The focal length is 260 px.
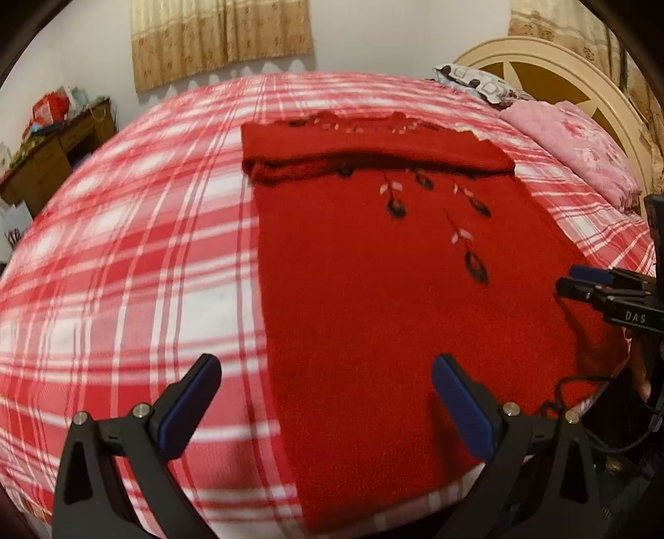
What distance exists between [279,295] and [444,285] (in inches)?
4.50

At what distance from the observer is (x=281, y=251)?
183mm

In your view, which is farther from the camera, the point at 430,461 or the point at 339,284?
the point at 339,284

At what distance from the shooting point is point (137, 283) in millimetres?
170

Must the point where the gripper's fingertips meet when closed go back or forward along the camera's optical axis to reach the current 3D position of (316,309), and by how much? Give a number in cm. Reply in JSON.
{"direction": "forward", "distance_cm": 2.5}

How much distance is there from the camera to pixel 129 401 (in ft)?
0.383

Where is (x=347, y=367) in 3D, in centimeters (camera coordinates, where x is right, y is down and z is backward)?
(1.2, 4.7, -13.6)

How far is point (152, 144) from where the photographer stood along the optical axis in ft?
1.233

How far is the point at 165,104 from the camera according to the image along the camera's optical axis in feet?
2.419

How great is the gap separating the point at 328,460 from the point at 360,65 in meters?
2.451

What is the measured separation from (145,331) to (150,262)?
2.74 inches

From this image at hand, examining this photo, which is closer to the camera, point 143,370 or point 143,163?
point 143,370

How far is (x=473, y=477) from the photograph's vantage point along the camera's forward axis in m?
0.092

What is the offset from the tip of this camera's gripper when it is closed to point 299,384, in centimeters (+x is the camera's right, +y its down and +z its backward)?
(-1.4, 2.1, 0.0)

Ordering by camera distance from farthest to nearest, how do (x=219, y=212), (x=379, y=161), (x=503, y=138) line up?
(x=503, y=138) → (x=379, y=161) → (x=219, y=212)

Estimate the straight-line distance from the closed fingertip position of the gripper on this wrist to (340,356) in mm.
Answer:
15

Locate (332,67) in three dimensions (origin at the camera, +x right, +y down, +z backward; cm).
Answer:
(6.3, -180.2, -155.6)

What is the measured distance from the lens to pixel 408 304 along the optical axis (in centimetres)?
15.7

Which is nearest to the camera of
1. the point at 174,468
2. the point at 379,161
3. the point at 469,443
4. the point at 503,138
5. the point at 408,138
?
the point at 469,443

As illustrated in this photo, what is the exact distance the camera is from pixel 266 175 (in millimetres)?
232

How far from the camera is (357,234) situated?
7.56 inches

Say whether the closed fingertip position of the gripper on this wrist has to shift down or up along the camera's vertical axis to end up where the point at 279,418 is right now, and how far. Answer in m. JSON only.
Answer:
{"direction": "down", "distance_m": 0.038}

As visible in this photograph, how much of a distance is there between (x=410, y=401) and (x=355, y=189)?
189 mm

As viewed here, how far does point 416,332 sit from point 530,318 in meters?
0.104

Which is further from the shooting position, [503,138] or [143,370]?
[503,138]

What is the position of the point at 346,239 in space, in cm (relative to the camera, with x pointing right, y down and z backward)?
(1.6, -3.3, -18.9)

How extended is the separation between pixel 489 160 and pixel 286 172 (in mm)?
282
